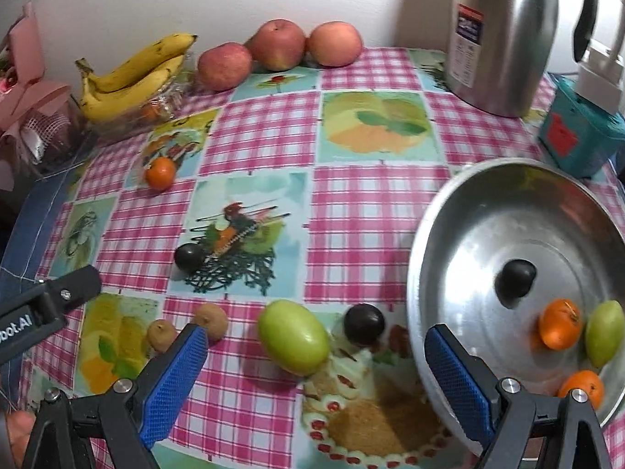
Which thirds line would the steel bowl at pixel x=500, y=212 have to cross the centre of the frame to reach: right or left? left
Does the left half of the photo contain less or more of the steel bowl at pixel x=500, y=212 than the right half? less
